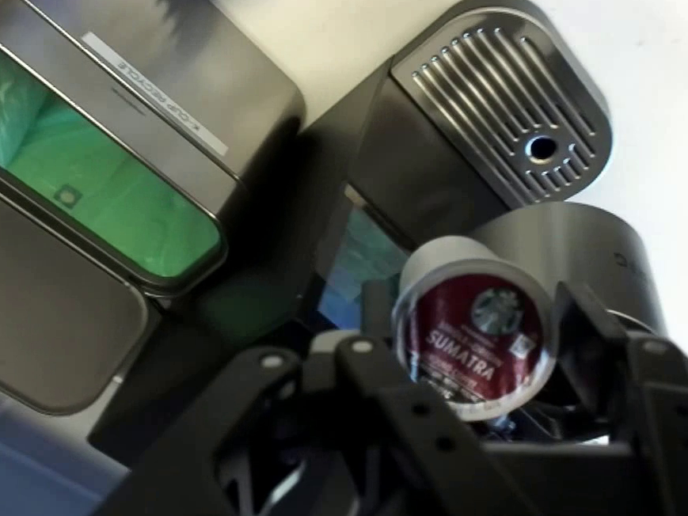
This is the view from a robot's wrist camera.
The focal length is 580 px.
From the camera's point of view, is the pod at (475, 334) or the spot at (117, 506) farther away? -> the pod at (475, 334)
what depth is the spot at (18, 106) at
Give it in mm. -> 434 millimetres
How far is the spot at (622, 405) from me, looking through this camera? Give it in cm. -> 11.5 centimetres
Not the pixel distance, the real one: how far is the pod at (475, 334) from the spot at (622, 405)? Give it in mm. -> 54 millimetres
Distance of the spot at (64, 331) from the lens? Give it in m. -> 0.428 metres
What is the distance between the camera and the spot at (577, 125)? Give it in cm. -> 48.9 centimetres
